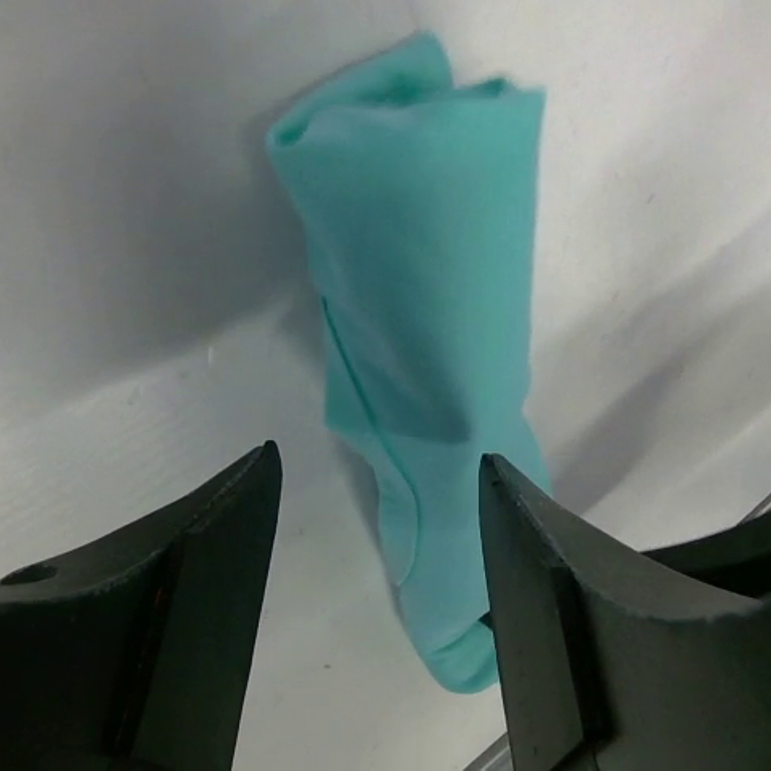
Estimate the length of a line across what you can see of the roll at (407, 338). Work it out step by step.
Actual size ≈ 21.1 cm
Edge pixels: (405, 41), (410, 638)
Size in pixels = √((410 - 405)² + (638 - 41)²) = 597 px
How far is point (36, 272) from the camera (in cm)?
14.9
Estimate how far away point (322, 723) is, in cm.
28.2
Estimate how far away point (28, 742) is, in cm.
5.7
